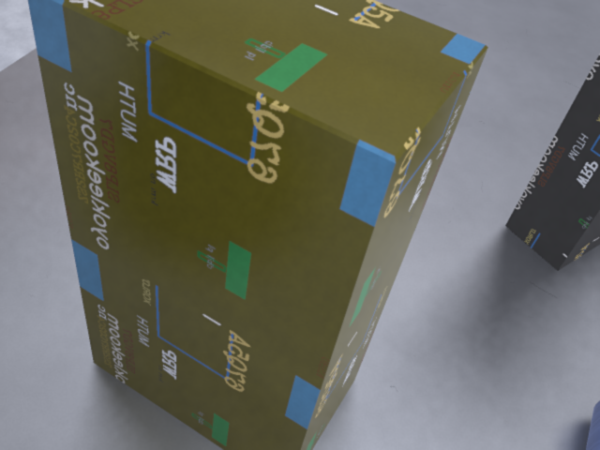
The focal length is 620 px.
How far is pixel (431, 19) from me, looking through this camera? Approximately 525 millimeters.
Measure pixel (396, 5) to pixel (72, 74), straight line. Approximately 434 millimeters.
Distance between pixel (409, 10) and pixel (231, 131) please Approximately 441 millimeters.
From the camera, how far is pixel (72, 74)? Approximately 153 millimeters.
Which one is more distant from the lens: pixel (396, 5) or pixel (164, 208)? Pixel (396, 5).
How far does the camera sit from pixel (409, 10)? Approximately 530 millimeters.
Camera-to-pixel (546, 159) range? Approximately 318 millimeters.
Could you tell me how far apart pixel (431, 19) and pixel (546, 159) really are? Approximately 252 millimeters.
